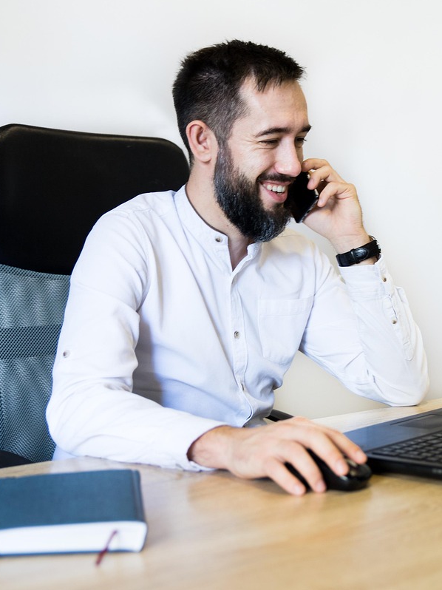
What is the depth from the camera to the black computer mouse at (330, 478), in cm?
91.2
